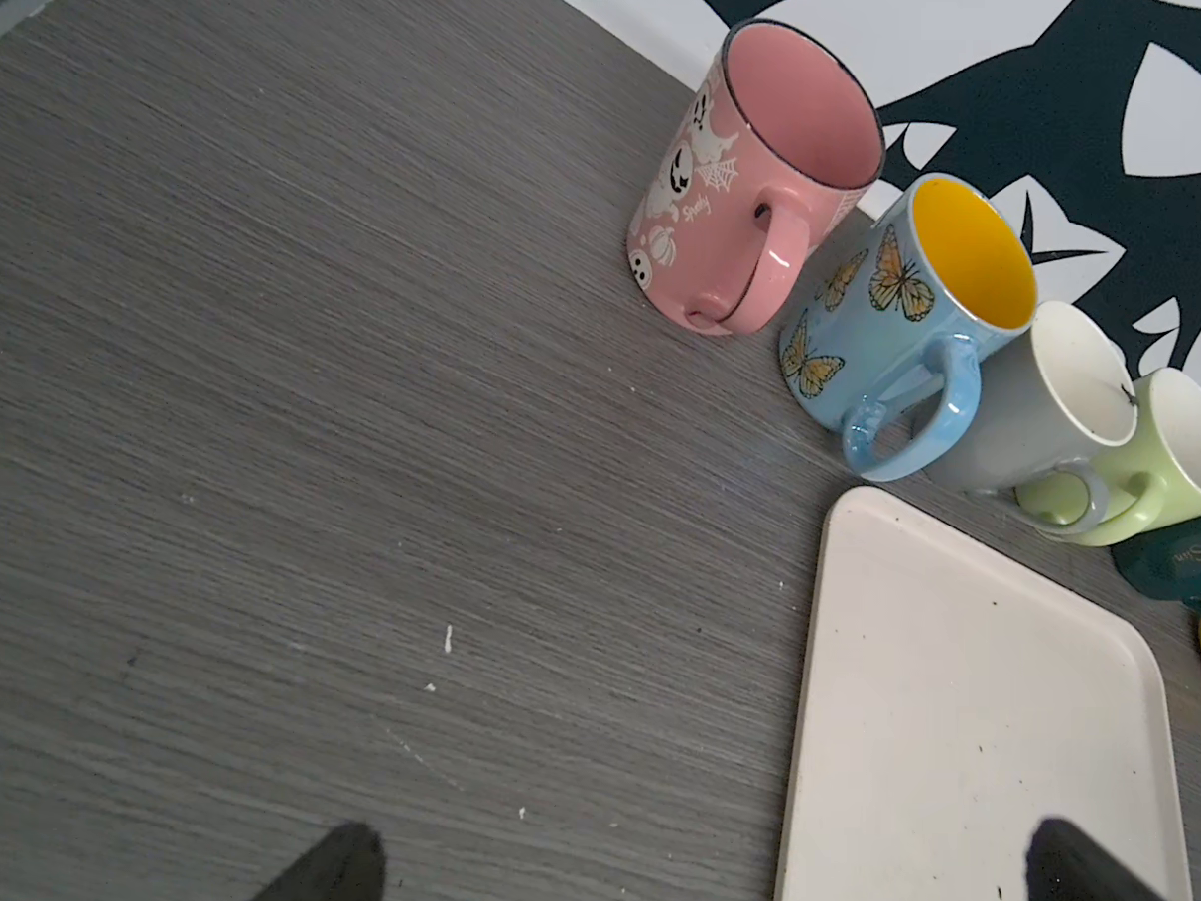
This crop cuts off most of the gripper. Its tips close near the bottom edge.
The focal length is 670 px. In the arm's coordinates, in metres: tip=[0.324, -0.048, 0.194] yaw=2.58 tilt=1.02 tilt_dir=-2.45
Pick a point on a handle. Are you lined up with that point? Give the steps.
Handle: pixel (953, 353)
Where the gripper would land if lowered vertically: (462, 859)
Gap right in the image ≈ 0.165 m
Gap up in the image ≈ 0.189 m
Image right, in the arm's axes = (cos(yaw), sin(yaw)) = (cos(2.58), sin(2.58)) = (-0.846, 0.533)
Image up, in the arm's axes = (-sin(yaw), cos(yaw)) = (-0.533, -0.846)
Move = gap right × image right + gap up × image up = 0.165 × (-0.846, 0.533) + 0.189 × (-0.533, -0.846) = (-0.240, -0.072) m
Goal = tip + move = (0.324, -0.048) + (-0.240, -0.072) = (0.084, -0.120) m
Length of the move = √((-0.240)² + (-0.072)²) = 0.251 m
Lined up (within 0.02 m)? 0.251 ≥ 0.02, so no
